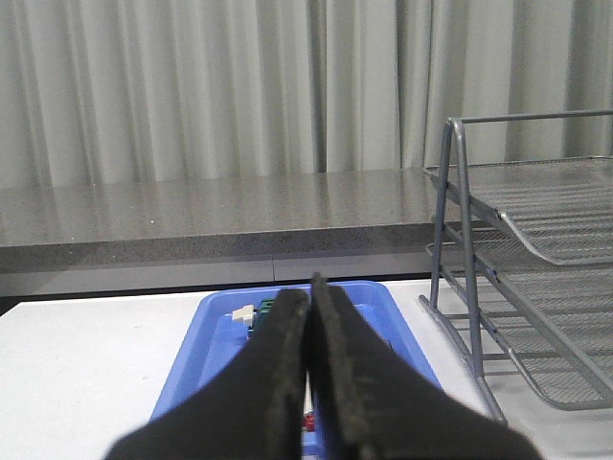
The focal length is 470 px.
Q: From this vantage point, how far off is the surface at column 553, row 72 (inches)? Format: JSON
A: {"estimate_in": 45.7}
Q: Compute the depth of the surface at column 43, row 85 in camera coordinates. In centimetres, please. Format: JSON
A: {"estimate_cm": 118.7}
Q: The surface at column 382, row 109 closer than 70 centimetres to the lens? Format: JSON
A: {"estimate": false}
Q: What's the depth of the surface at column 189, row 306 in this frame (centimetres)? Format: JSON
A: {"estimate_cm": 70.1}
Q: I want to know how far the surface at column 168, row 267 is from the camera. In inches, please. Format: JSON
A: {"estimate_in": 29.2}
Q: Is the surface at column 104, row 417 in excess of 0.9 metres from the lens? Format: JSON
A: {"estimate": false}
